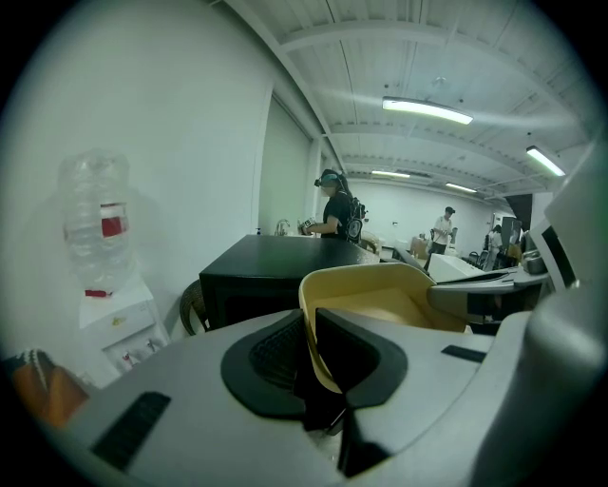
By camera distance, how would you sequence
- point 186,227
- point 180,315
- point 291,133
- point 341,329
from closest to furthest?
1. point 341,329
2. point 180,315
3. point 186,227
4. point 291,133

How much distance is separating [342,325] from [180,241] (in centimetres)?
91.6

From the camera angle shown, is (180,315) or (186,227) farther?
(186,227)

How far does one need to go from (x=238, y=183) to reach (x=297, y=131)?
1.573 metres

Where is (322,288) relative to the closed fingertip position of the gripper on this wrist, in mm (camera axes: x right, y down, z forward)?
(11, -1, 44)

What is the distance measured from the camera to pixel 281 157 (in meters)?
1.640

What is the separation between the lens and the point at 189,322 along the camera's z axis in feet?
1.871

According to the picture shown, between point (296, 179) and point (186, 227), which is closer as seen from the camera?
point (186, 227)

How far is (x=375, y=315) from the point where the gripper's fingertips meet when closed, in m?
0.090

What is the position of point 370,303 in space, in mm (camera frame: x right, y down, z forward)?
(79, 75, 158)

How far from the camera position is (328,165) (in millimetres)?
3246

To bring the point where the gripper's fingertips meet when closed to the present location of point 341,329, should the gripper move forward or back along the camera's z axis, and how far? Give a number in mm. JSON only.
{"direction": "back", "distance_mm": 32}

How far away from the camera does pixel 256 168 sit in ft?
3.685

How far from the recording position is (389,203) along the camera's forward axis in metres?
4.255

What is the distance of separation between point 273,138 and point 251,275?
174.6cm

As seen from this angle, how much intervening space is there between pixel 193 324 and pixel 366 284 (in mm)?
1048

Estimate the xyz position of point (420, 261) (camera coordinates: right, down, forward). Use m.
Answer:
(3.441, 0.586, 3.633)

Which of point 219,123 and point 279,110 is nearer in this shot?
point 219,123

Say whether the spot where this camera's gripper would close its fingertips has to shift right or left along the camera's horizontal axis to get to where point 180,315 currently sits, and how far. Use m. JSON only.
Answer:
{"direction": "left", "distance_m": 0.637}

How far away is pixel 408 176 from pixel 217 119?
4.560m

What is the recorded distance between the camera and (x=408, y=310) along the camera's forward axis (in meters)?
0.151

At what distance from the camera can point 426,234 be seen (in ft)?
12.974

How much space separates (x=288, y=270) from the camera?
218 millimetres

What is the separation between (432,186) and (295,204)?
446.3cm

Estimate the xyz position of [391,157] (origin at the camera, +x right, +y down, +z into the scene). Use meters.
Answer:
(2.200, -2.144, 3.044)

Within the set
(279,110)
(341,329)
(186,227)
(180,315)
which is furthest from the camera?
(279,110)

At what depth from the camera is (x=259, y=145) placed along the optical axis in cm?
108.1
